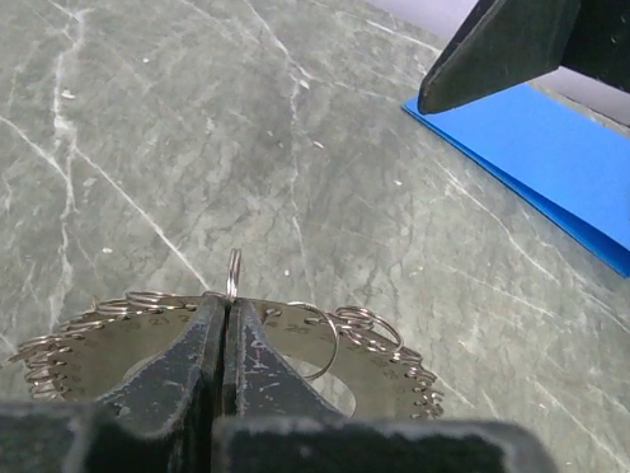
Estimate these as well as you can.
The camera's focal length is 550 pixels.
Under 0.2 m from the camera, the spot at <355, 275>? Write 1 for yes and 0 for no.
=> 0
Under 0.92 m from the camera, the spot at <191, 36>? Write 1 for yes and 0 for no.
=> 1
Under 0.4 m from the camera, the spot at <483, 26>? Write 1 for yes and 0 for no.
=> 1
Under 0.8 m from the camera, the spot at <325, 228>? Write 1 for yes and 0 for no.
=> 1
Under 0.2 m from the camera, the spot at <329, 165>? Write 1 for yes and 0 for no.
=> 0
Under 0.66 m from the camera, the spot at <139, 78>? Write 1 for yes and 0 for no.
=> 1
